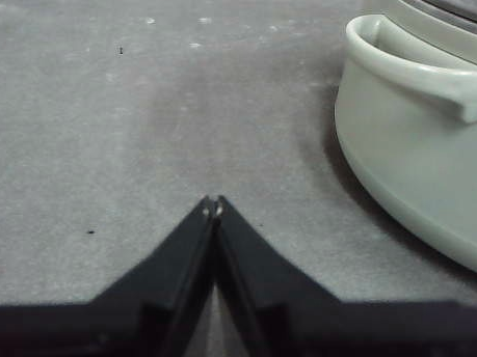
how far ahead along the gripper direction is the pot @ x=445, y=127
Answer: ~0.086 meters
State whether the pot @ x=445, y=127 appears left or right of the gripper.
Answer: right
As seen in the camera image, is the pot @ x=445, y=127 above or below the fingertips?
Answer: above
